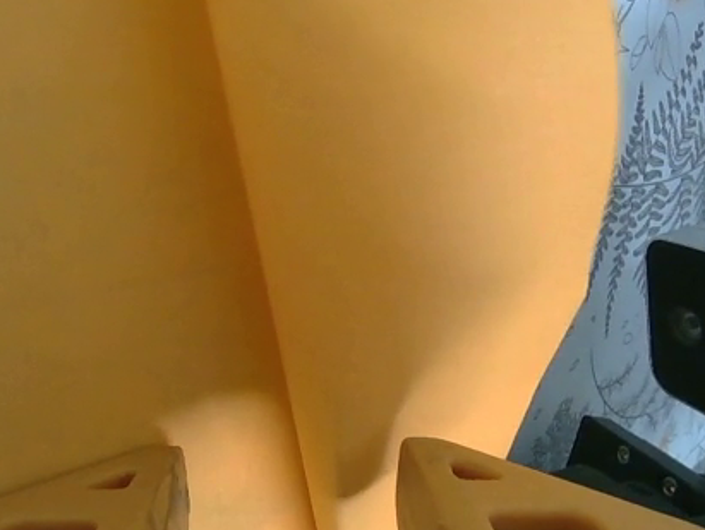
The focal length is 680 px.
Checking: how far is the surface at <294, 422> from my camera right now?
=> 0.11 metres
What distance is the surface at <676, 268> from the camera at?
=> 0.16 metres
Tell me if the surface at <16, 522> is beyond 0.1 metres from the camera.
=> Nope
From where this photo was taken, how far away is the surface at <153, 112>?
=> 0.08 metres
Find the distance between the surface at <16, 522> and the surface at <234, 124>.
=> 0.05 metres
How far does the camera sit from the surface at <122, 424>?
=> 0.08 metres
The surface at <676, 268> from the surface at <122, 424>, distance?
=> 0.13 metres
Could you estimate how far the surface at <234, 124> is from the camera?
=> 0.08 metres
